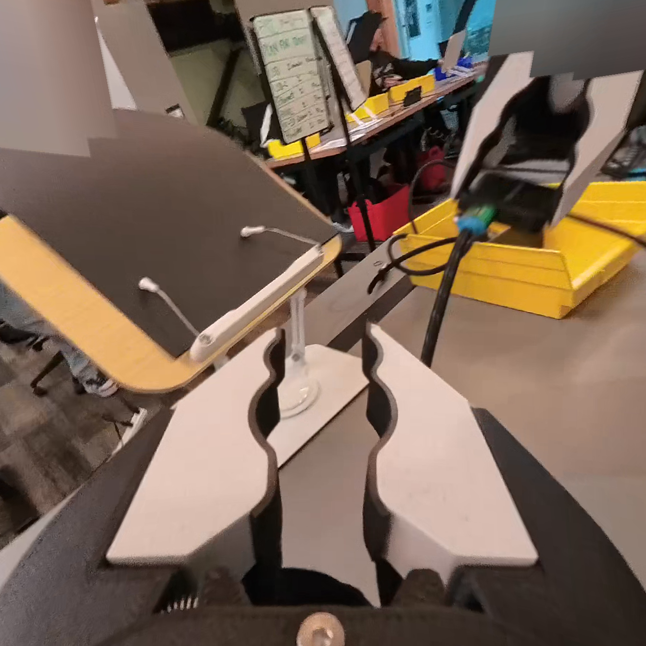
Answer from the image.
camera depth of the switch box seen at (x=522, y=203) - 27.0 centimetres
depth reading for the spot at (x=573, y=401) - 39.5 centimetres
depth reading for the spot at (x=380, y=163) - 386.7 centimetres
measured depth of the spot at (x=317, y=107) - 143.2 centimetres
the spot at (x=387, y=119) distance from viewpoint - 270.2 centimetres
